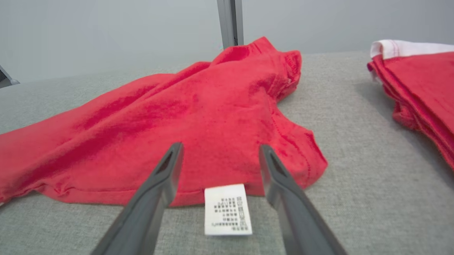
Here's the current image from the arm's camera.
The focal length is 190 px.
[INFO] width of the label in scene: 0.026 m
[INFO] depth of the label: 0.114 m
